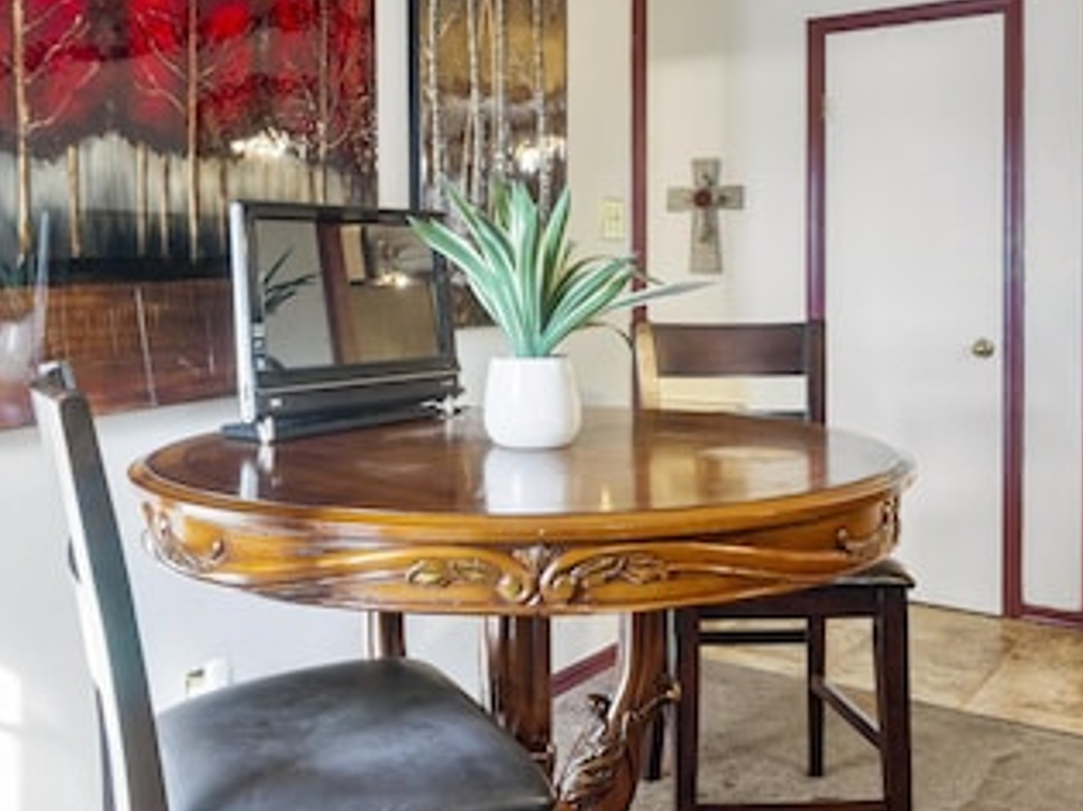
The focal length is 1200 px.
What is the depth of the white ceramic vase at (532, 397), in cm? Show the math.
Edge pixels: (482, 402), (581, 403)
Actual size ≈ 15.1 cm
Apparent size = √((581 − 482)² + (403 − 402)²) = 99 px
Depth = focal length × actual size ÷ apparent size = 1200 × 15.1 ÷ 99 = 183.0 cm
